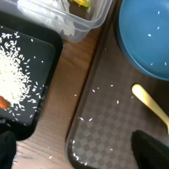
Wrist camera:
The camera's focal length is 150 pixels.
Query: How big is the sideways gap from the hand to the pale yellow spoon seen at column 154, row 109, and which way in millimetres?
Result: 167 mm right or so.
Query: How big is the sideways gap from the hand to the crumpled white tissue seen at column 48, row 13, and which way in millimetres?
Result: 35 mm left or so.
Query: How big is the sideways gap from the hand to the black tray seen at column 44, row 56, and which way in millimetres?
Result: 53 mm left or so.
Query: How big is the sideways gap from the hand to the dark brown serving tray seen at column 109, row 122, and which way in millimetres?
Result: 72 mm right or so.
